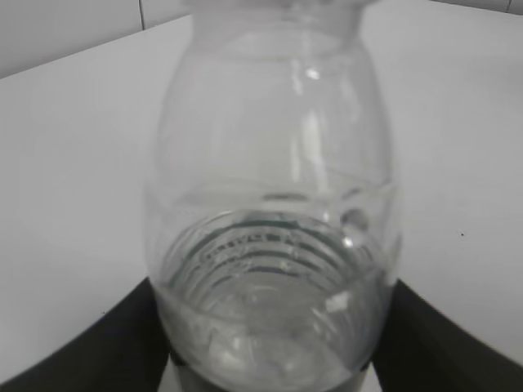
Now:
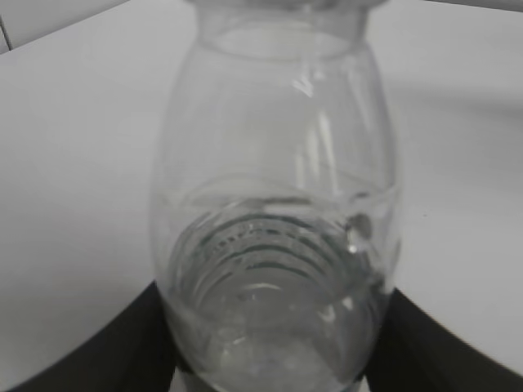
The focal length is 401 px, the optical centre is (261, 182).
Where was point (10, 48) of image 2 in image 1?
[142, 29]
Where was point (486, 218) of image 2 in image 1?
out of view
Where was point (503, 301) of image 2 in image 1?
out of view
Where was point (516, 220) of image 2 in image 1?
out of view
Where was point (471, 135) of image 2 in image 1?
out of view
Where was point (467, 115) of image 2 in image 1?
out of view
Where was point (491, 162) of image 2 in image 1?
out of view
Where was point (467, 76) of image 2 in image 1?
out of view
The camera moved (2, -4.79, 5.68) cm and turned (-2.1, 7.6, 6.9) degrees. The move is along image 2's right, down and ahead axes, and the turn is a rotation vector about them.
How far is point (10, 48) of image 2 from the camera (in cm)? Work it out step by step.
In image 1: (142, 29)
Lens distortion: small
Without the rotation = (142, 29) rotated by (2.1, -7.6, -6.9) degrees = (59, 23)
Parallax in x = 59 - 10 = 49 px
Pixels from centre = 59 - 261 = -202 px
Depth = (focal length * move right - pixels from centre * move ahead) / parallax = (401 * 2 - (-202) * 5.68) / 49 = (802 - (-1147.36)) / 49 = 1949.36 / 49 = 39.8 cm
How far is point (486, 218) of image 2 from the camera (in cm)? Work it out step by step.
In image 1: out of view, so can't triangulate
Depth ~ 23.6 cm
